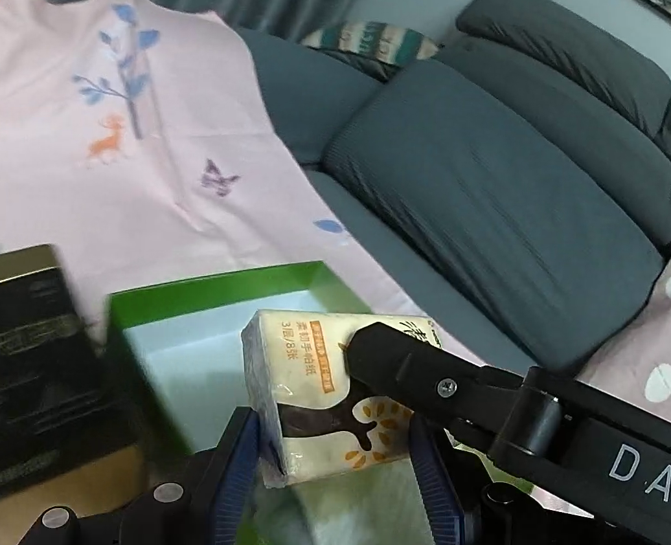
Question: How much further from the lens than pixel x=241, y=251 is pixel x=585, y=121?
Answer: 0.248 metres

Question: Tell me how much more distant pixel x=144, y=92 is than pixel x=266, y=531.
Answer: 0.257 metres

Question: Along the viewing direction, how far away is pixel x=144, y=28?
Answer: 0.446 metres

Question: Which of these two is further from the camera: pixel x=283, y=20, pixel x=262, y=42?
Answer: pixel x=283, y=20

